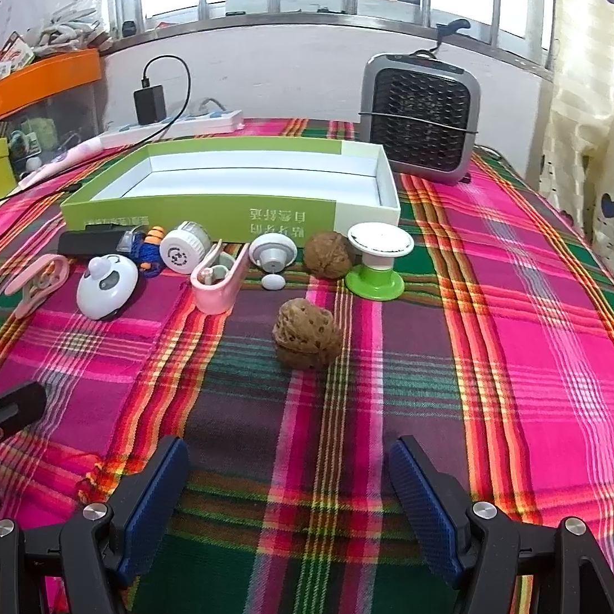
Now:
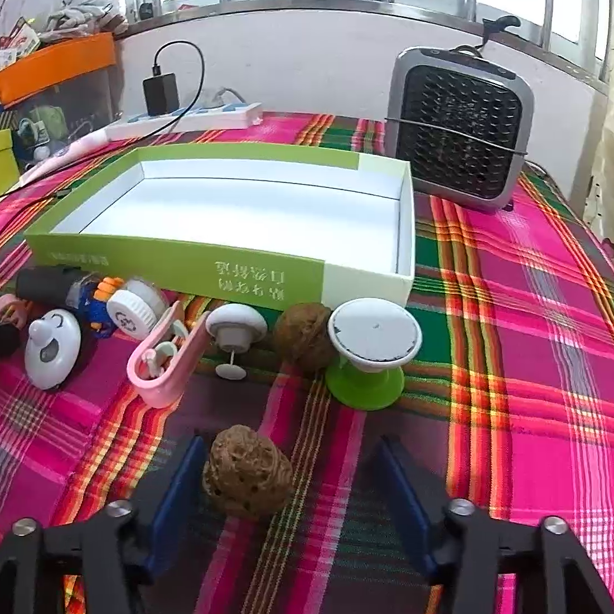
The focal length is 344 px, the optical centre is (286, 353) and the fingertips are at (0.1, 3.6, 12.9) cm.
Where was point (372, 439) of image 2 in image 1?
[389, 319]
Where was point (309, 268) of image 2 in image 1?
[325, 206]
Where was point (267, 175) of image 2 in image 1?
[263, 163]
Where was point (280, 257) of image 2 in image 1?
[301, 200]
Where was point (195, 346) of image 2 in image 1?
[243, 265]
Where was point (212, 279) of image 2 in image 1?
[245, 225]
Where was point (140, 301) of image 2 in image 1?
[193, 236]
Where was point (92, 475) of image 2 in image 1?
[161, 369]
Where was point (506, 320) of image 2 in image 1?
[473, 250]
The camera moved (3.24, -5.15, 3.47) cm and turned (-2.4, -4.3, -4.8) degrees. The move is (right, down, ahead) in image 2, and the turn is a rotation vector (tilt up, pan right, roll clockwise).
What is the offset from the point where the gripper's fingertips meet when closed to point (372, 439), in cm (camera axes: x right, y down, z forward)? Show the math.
In image 1: (389, 319)
Lens distortion: small
With the camera's turn undone = (389, 319) rotated by (2.4, 4.3, 4.8) degrees = (422, 313)
Parallax in y = 313 - 439 = -126 px
Pixels from centre = 313 - 353 = -40 px
Depth = (focal length * move down - pixels from centre * move ahead) / parallax = (344 * (-5.15) - (-40) * 3.47) / (-126) = (-1771.6 - (-138.8)) / (-126) = -1632.8 / (-126) = 13.0 cm
Right of the camera ~ 3.4 cm
Down from the camera ~ 3.4 cm
Offset = (right, down, depth) - fingertips = (3.4, 3.4, 13.0) - (0.1, 3.6, 12.9) = (3.3, -0.2, 0.1) cm
Between the fingers? maybe
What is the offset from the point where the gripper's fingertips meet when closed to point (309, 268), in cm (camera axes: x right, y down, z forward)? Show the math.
In image 1: (325, 206)
Lens distortion: too large to triangulate
Estimated depth ~ 13.9 cm
Right of the camera = (x - centre x) * depth / focal length = (309 - 286) * 13.9 / 344 = 0.9 cm
Down from the camera = (y - centre y) * depth / focal length = (268 - 353) * 13.9 / 344 = -3.4 cm
Offset = (right, down, depth) - fingertips = (0.9, -3.4, 13.9) - (0.1, 3.6, 12.9) = (0.8, -7.0, 1.0) cm
Between the fingers? no
